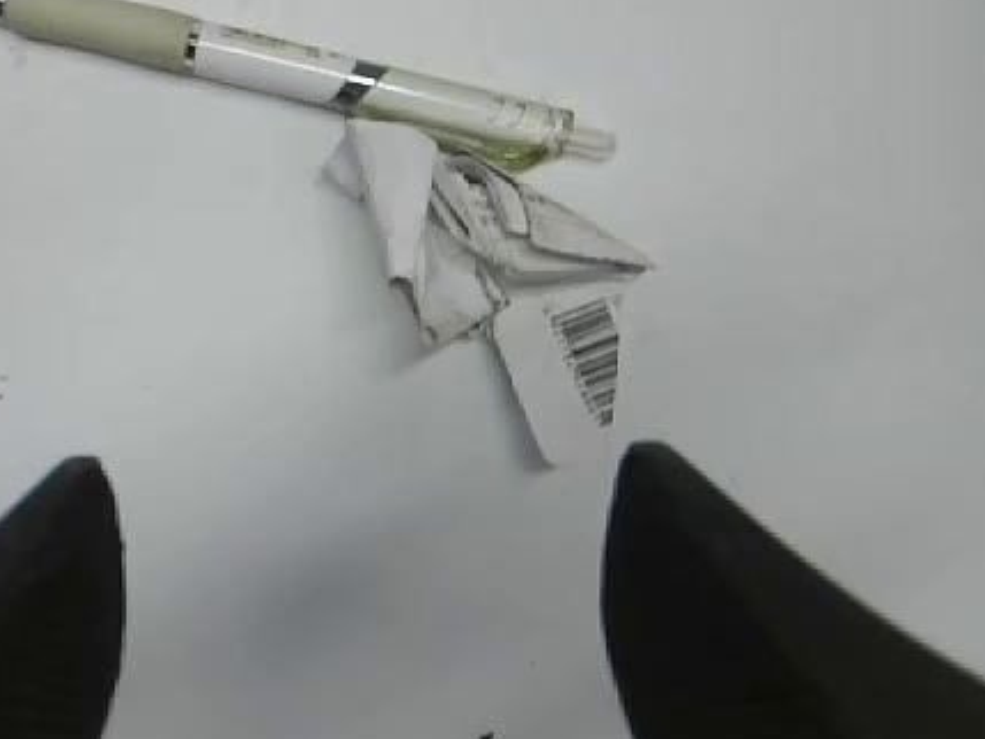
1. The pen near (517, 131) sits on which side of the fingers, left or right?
Right.
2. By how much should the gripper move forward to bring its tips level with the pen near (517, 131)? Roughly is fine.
6 in.
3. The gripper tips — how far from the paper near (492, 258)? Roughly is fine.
5 in.
